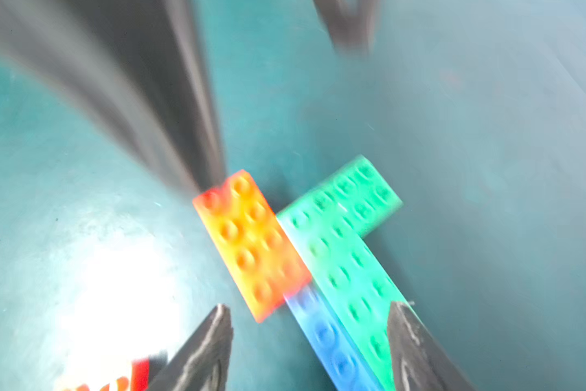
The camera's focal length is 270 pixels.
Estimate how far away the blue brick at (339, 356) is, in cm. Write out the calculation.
Actual size: about 1.7 cm
Edge pixels: (324, 367), (355, 346)
Apparent size = sqrt((355 - 324)^2 + (367 - 346)^2) = 37 px
Depth = focal length * actual size / apparent size = 270 * 1.7 / 37 = 12.4 cm
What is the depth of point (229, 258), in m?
0.142
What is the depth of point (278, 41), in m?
0.265
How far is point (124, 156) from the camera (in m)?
0.199
